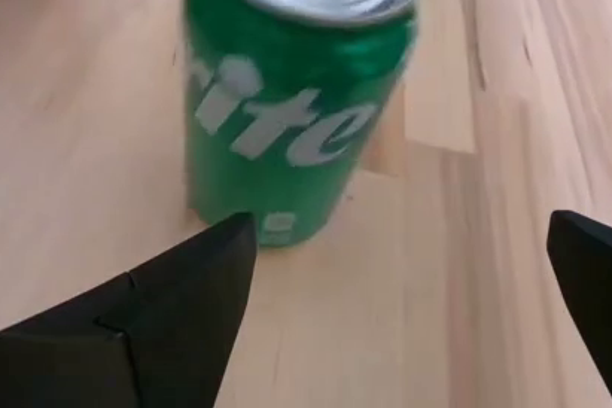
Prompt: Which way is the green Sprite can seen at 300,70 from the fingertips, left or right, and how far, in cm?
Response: left 2.5

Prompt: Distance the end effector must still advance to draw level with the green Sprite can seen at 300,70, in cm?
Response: 1.7

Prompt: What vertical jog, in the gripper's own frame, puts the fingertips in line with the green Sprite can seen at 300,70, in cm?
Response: up 3.2

